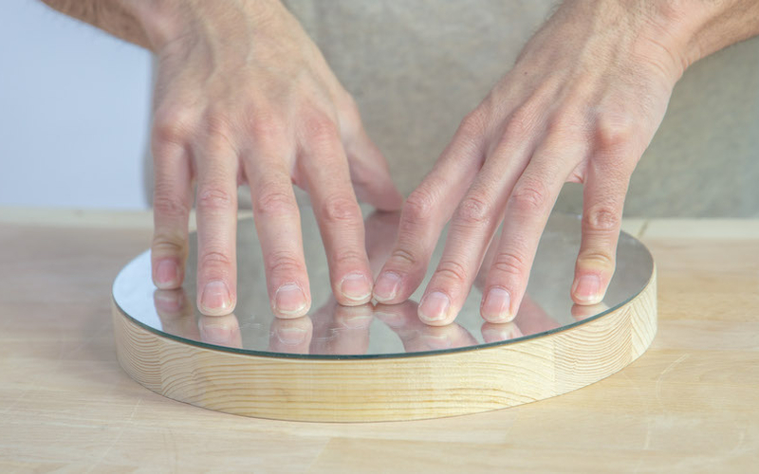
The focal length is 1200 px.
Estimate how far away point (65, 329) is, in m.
0.726
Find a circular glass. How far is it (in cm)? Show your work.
Pixel: (371, 319)
Edge pixels: (124, 312), (644, 285)
Span in pixels = √((644 − 124)² + (312 − 285)²) = 521 px
Real span ≈ 27.5 cm
Distance = focal length × real span ÷ span in pixels = 1200 × 27.5 ÷ 521 = 63.3 cm
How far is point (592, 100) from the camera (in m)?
0.697
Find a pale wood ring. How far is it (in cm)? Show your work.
Pixel: (389, 374)
Edge pixels: (135, 378), (647, 348)
Span in pixels = √((647 − 135)² + (378 − 348)²) = 513 px
Real span ≈ 25.0 cm
Distance = focal length × real span ÷ span in pixels = 1200 × 25.0 ÷ 513 = 58.5 cm
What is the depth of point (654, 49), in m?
0.729
